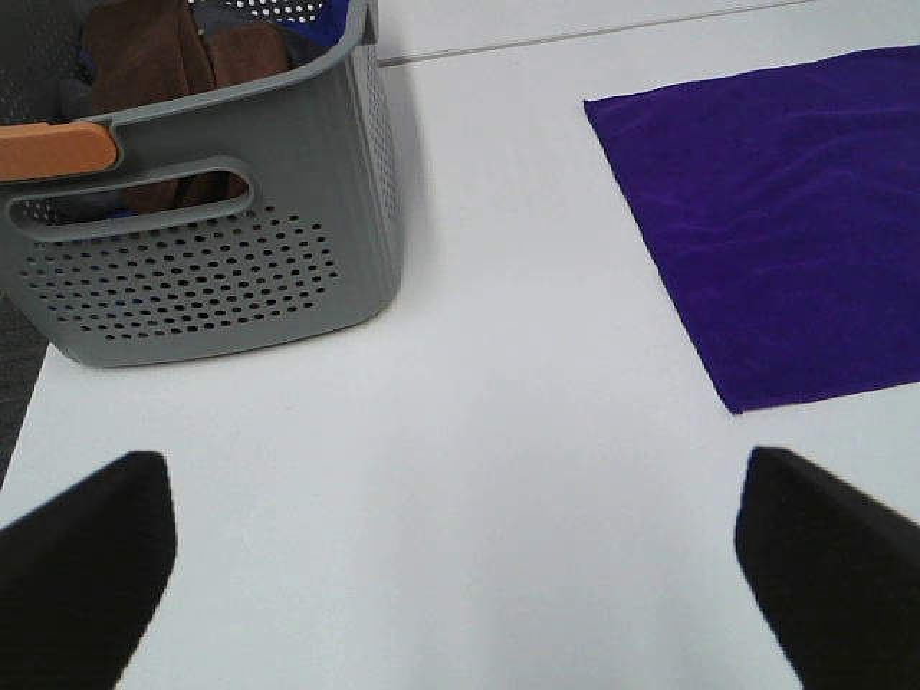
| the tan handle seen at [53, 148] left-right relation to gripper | left |
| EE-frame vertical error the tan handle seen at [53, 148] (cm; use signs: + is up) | 2.8 |
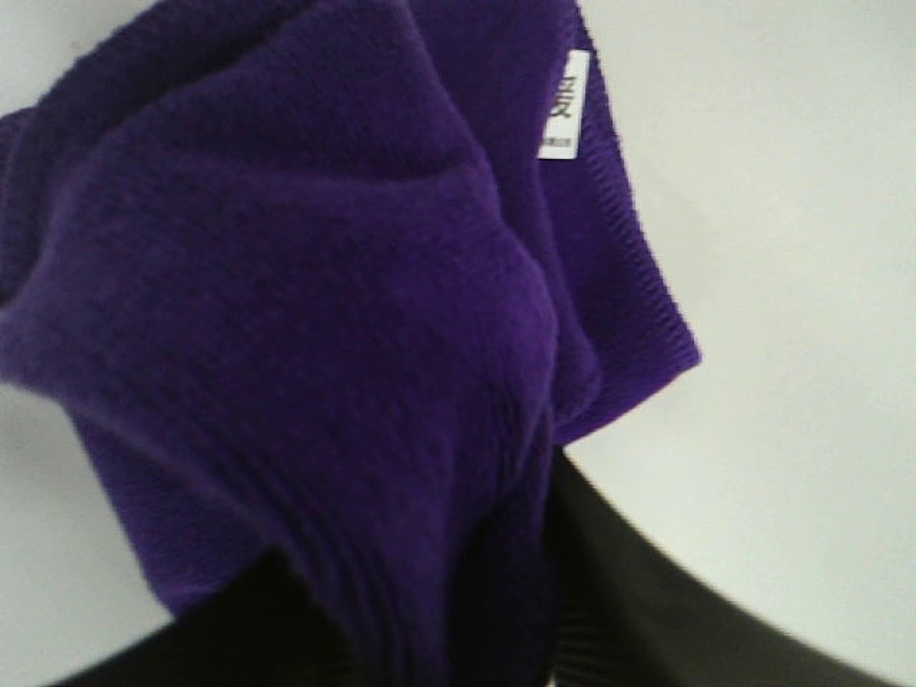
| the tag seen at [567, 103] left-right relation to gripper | right |
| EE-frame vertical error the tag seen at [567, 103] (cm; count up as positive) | 5.8 |
